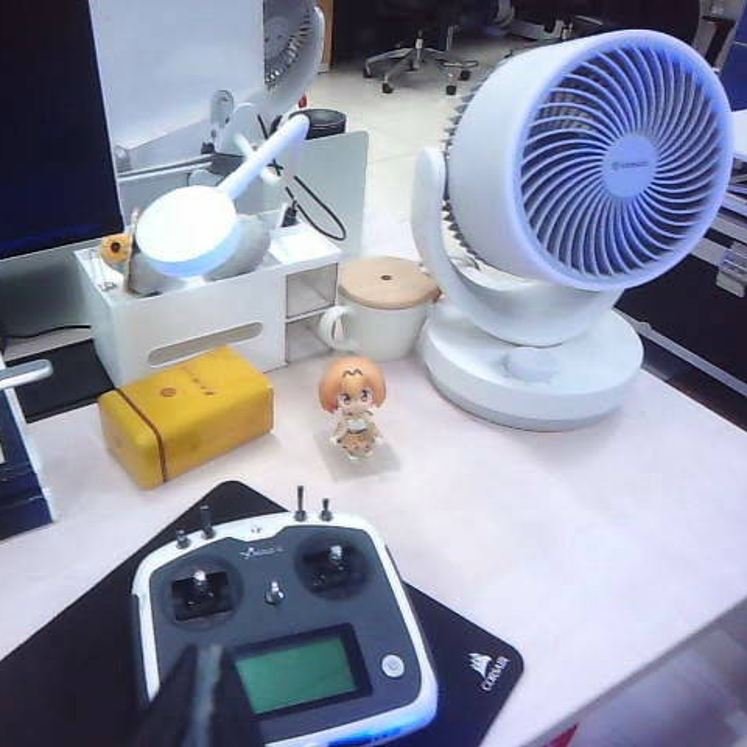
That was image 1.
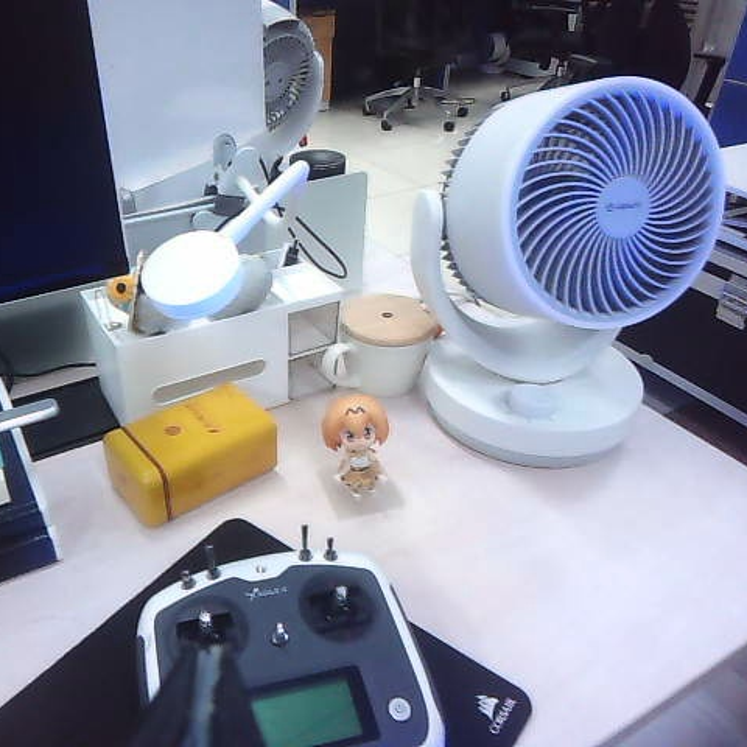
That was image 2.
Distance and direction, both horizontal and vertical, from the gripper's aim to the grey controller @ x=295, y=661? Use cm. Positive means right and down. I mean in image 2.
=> (1.8, 28.6)
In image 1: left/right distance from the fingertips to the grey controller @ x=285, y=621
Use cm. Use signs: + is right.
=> 1.3
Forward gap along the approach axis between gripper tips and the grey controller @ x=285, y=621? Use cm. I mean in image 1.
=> 24.3
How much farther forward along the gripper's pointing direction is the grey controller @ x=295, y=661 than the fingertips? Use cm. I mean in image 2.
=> 23.1
